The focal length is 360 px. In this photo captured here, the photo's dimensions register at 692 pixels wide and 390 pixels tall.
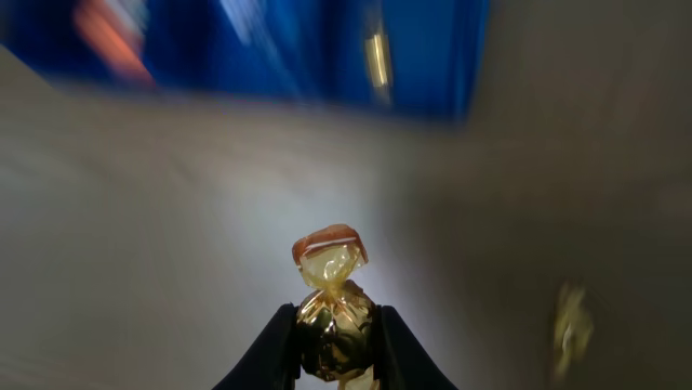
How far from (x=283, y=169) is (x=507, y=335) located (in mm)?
211

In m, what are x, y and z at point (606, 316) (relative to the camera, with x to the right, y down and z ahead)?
(0.187, 0.084, 0.250)

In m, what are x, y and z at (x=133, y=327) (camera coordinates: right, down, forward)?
(-0.177, 0.109, 0.296)

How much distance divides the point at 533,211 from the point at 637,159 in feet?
0.270

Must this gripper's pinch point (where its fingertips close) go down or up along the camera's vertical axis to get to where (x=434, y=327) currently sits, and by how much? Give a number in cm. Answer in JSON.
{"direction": "down", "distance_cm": 6.6}

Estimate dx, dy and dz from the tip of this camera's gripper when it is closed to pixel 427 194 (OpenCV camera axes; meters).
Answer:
(0.064, -0.034, 0.173)

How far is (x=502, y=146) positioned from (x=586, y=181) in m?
0.065

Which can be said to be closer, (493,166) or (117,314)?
(493,166)

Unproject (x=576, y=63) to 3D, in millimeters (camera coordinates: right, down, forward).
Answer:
(176, -102, 266)

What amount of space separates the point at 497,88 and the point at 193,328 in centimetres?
30.9

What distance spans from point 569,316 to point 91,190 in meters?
0.400

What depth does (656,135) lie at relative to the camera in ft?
0.837

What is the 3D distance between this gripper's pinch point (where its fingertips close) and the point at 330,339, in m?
0.019

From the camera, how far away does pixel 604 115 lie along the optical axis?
0.855 feet

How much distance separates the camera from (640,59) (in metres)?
0.260

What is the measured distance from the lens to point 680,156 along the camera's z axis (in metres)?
0.252

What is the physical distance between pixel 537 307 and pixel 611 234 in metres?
0.074

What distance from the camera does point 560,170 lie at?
262 mm

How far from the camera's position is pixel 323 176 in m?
0.284

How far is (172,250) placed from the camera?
0.972 feet

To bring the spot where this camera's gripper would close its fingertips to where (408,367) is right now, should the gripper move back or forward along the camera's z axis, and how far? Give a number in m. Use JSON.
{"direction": "back", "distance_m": 0.036}

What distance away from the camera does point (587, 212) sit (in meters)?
0.257

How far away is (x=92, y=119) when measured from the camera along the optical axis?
12.41 inches

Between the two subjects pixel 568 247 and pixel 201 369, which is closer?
pixel 568 247

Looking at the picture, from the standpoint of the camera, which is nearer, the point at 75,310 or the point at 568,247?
the point at 568,247
